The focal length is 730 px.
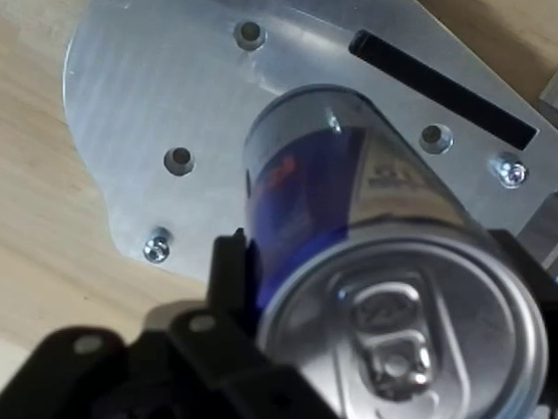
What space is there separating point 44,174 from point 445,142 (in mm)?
204

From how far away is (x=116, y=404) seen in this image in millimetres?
113

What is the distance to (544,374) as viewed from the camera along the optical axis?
5.49 inches

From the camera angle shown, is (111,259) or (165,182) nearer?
(165,182)

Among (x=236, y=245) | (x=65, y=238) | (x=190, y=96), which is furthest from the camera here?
(x=65, y=238)

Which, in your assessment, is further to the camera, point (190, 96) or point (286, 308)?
point (190, 96)

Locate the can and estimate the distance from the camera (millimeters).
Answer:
[321, 184], 161 millimeters

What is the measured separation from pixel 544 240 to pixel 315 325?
0.935 ft

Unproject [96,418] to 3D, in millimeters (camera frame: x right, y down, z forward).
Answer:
(-28, 32, 110)

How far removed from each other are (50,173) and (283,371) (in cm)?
29.8

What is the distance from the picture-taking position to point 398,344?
0.446ft

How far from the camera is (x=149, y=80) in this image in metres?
0.344

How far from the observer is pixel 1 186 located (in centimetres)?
37.6

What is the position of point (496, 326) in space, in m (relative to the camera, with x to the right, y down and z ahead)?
(0.039, 0.021, 0.138)

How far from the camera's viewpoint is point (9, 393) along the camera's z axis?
0.104 meters

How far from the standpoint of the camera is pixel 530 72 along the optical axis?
14.35 inches

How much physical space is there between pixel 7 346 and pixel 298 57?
23.1cm

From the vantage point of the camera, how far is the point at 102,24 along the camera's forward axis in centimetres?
33.4
